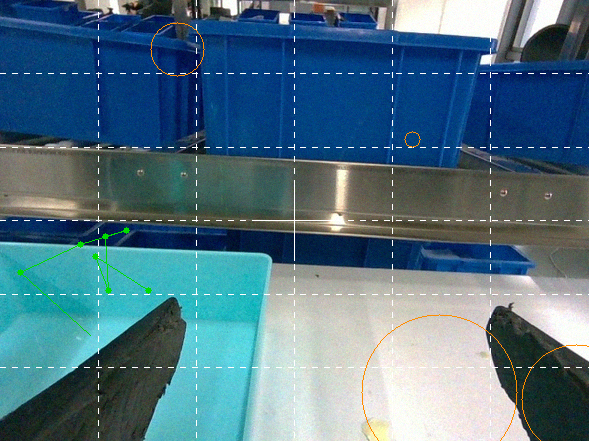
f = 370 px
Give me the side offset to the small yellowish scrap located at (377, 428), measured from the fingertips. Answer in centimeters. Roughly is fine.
right 6
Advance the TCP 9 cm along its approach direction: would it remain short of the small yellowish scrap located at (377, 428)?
yes
